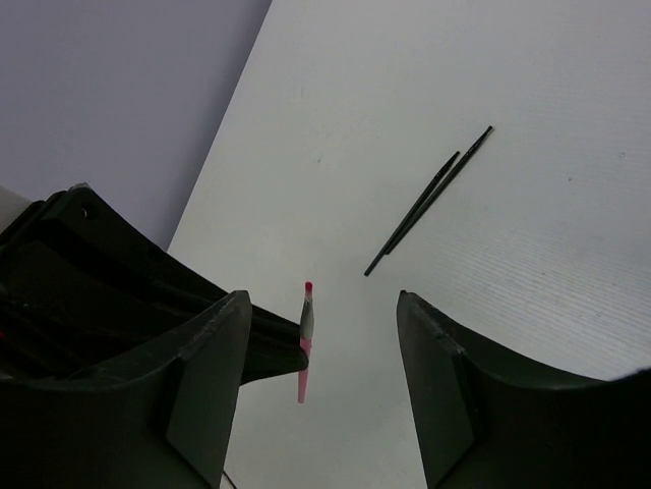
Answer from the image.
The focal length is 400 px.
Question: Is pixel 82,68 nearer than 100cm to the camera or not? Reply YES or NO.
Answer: YES

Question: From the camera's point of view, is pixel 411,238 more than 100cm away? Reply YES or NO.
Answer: NO

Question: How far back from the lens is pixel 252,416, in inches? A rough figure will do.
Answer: Estimated at 20in.

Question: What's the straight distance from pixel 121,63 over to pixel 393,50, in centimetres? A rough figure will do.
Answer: It's about 43cm.

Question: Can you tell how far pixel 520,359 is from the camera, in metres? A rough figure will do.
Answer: 0.08m from the camera.

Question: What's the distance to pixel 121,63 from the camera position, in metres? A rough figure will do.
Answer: Its depth is about 0.63m.

